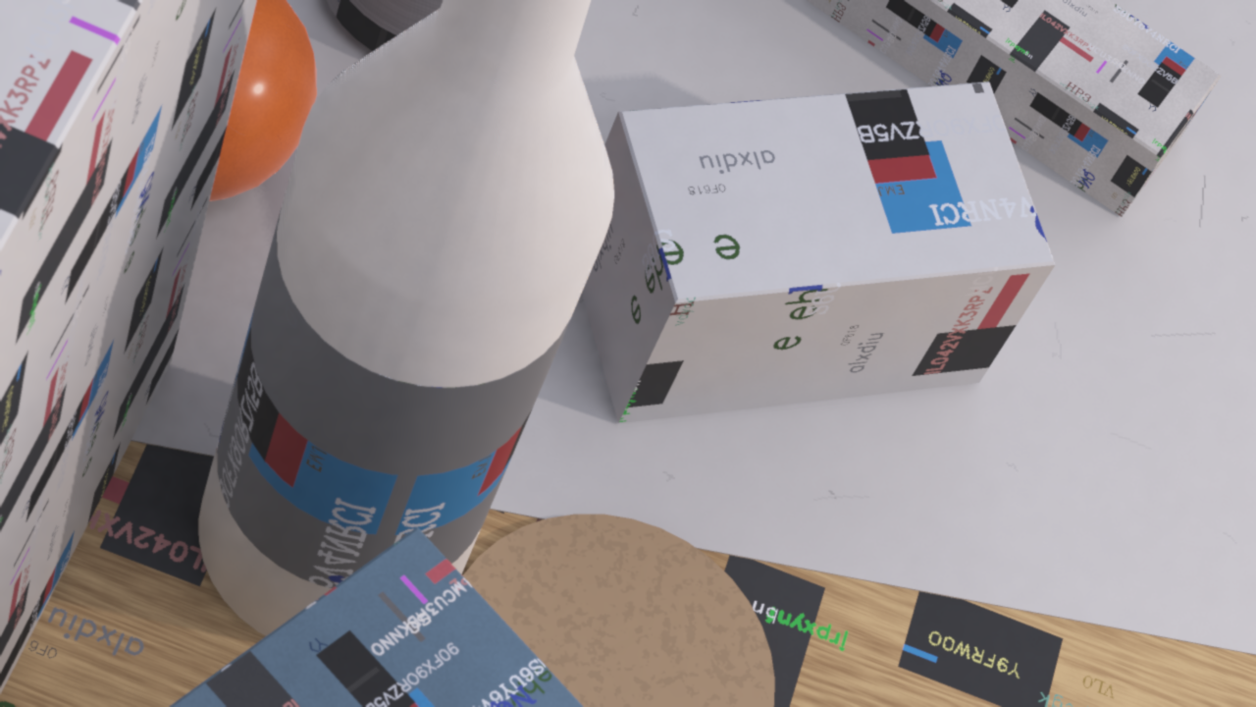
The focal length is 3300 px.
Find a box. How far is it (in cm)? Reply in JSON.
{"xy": [811, 249], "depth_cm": 93.8}
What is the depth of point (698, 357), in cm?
95.1
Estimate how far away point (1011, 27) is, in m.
1.044
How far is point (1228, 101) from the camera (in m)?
1.098
